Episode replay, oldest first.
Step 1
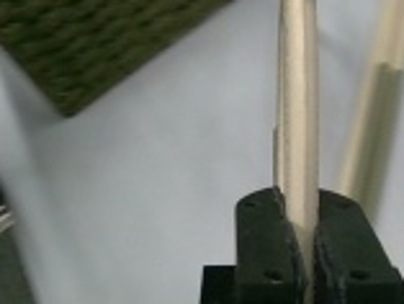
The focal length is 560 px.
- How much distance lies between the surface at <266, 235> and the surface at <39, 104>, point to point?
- approx. 0.35 m
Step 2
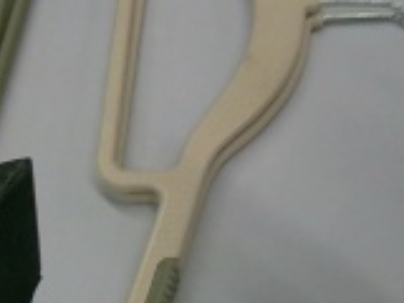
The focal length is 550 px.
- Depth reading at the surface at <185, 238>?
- approx. 0.16 m
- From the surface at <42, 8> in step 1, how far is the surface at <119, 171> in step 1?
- approx. 0.10 m
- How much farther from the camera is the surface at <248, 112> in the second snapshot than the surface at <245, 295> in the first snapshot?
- 0.11 m
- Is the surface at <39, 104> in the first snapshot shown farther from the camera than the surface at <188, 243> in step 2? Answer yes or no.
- yes
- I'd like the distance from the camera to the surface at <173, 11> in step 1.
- approx. 0.37 m
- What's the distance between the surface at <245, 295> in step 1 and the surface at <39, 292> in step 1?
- approx. 0.24 m
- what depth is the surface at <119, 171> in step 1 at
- approx. 0.33 m
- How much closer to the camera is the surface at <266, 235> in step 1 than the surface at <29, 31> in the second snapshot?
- 0.12 m
